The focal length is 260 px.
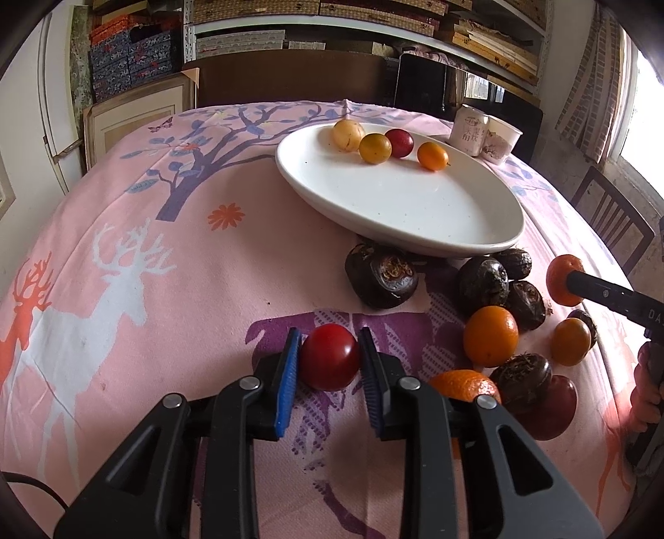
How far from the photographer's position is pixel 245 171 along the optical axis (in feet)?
0.815

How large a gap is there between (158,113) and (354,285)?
3.921 ft

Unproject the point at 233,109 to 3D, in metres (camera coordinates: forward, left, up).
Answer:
(0.413, 0.197, 0.322)

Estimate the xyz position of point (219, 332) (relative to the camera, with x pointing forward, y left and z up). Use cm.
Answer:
(13.3, 6.4, -3.6)

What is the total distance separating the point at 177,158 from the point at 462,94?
2836 mm

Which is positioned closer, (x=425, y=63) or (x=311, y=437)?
(x=311, y=437)

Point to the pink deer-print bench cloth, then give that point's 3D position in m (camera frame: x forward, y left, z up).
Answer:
(166, 290), at (0.145, 0.111, -0.014)

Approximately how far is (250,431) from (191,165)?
0.993 feet

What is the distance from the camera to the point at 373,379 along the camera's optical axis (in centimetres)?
8.1

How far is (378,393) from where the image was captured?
0.074 meters

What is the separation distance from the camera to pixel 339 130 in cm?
27.4

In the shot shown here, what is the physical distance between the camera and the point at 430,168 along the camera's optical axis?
283 millimetres

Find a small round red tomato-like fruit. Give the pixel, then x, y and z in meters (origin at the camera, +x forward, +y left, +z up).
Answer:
(330, 357), at (0.101, 0.001, -0.036)

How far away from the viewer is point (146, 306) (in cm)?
13.4

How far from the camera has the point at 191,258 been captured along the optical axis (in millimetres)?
166

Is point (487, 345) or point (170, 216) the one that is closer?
point (487, 345)

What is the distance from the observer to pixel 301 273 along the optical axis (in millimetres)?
168

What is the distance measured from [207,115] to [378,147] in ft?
1.201

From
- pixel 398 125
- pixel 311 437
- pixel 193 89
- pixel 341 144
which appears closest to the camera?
pixel 311 437
